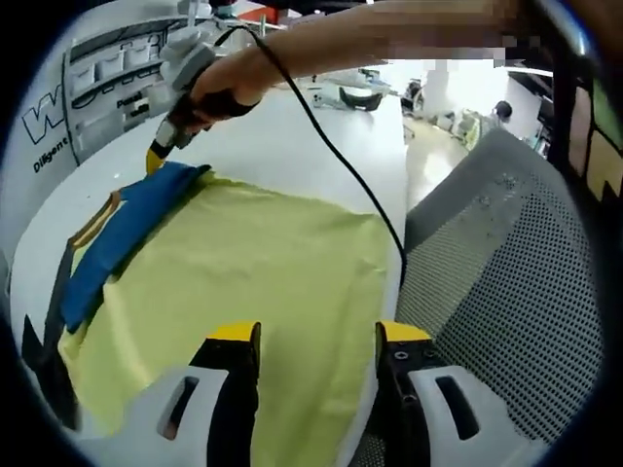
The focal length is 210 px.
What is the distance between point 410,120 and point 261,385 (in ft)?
16.692

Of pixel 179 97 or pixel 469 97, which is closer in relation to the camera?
pixel 179 97

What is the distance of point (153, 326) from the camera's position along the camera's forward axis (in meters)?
0.116

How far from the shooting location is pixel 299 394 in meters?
0.103

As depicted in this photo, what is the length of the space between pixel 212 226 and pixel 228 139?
0.899 feet

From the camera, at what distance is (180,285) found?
0.148 metres

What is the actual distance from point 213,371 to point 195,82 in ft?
0.827

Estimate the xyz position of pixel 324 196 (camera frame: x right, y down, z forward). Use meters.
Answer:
(0.010, -0.045, 0.252)

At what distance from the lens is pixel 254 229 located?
20.2cm

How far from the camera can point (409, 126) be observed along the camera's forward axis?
3.483m

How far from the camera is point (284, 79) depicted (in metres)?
0.141

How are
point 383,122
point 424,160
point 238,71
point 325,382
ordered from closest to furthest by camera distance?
point 325,382 < point 238,71 < point 383,122 < point 424,160

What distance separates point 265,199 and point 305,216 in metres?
0.055

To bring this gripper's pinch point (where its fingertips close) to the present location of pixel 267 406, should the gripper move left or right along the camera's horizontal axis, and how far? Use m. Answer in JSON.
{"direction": "left", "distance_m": 0.029}

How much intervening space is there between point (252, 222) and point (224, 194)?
70 mm

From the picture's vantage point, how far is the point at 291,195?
24.6 cm

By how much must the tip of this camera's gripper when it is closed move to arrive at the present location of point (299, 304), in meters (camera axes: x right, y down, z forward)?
(-0.011, 0.004, 0.027)

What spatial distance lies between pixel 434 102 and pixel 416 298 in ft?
17.609

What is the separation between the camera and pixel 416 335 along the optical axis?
8.8cm

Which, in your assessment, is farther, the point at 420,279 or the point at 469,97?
the point at 469,97

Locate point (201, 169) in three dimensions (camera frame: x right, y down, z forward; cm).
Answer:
(-16.1, -8.8, 24.9)

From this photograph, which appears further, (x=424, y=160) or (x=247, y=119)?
(x=424, y=160)

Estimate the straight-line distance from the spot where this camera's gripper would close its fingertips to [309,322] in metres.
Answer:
0.024

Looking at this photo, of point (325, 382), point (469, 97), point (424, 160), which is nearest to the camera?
point (325, 382)

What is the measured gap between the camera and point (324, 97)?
2.049ft

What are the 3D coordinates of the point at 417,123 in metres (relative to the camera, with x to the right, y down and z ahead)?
(2.284, -2.494, 3.824)

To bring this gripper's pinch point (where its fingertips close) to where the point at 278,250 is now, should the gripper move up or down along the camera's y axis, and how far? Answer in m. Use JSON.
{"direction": "up", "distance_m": 0.034}
